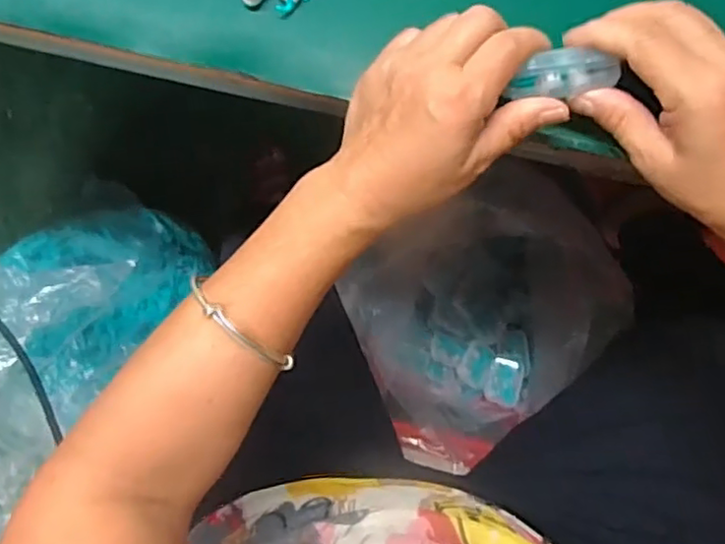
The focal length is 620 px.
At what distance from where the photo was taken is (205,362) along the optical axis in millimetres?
292

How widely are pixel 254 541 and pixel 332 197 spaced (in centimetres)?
23.6

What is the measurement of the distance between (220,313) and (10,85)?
0.996 meters

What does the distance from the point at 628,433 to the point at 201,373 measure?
37.4cm

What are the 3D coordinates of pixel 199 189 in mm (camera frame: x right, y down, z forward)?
(-269, -138, 975)

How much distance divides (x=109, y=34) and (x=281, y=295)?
0.613 feet

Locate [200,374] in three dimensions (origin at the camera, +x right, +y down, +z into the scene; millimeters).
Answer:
(-77, 47, 290)

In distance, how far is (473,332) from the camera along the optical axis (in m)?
0.802

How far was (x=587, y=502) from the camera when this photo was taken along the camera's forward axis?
52.2 cm

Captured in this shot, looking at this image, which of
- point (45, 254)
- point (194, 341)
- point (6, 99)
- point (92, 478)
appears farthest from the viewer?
point (6, 99)

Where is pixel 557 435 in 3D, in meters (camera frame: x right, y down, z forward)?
(0.154, 0.129, 0.547)

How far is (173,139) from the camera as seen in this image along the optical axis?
97.6 centimetres

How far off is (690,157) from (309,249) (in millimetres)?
183

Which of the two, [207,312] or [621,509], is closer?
[207,312]

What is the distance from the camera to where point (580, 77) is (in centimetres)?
32.3

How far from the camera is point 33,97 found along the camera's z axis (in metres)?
1.033

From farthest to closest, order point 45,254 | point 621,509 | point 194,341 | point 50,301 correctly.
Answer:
point 45,254
point 50,301
point 621,509
point 194,341

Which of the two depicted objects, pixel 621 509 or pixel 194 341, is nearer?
pixel 194 341

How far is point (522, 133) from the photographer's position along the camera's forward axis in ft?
1.044

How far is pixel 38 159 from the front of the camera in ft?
3.409

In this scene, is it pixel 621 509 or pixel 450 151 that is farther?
pixel 621 509

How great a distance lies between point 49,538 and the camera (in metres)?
0.249

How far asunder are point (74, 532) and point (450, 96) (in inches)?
9.78
